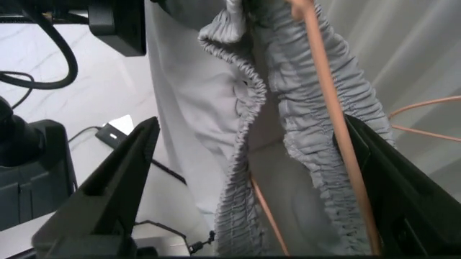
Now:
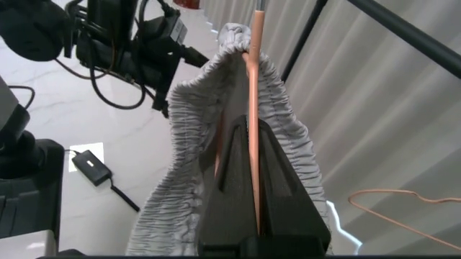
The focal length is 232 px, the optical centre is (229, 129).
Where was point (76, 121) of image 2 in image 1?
[90, 98]
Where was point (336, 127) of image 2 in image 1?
[363, 43]
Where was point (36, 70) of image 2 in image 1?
[39, 56]
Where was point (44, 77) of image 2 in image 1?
[48, 60]
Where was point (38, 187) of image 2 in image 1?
[47, 168]
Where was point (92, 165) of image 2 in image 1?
[115, 137]
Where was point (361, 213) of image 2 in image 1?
[402, 134]
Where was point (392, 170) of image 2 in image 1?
[438, 78]
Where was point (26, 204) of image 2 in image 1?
[39, 187]
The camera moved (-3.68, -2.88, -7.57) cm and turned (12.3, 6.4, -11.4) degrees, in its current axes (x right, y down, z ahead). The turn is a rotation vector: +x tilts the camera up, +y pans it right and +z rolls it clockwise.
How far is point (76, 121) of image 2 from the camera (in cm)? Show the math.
Same point in image 1: (90, 98)
Lens distortion: small
Without the rotation = (90, 98) rotated by (-12.3, -6.4, 11.4) degrees = (60, 116)
Parallax in x = 60 − 76 = -16 px
Pixels from centre = 60 − 229 = -169 px
Depth = (focal length × move right − pixels from centre × move ahead) ÷ parallax = (232 × (-3.68) − (-169) × (-7.57)) ÷ (-16) = (-853.76 − 1279.33) ÷ (-16) = -2133.09 ÷ (-16) = 133.3 cm
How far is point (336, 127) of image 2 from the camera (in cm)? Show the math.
Same point in image 1: (363, 43)
Lens distortion: small
Without the rotation = (363, 43) rotated by (-12.3, -6.4, 11.4) degrees = (334, 122)
Parallax in y = 122 − 127 = -5 px, too small to triangulate
Estimated depth ≈ 128.1 cm
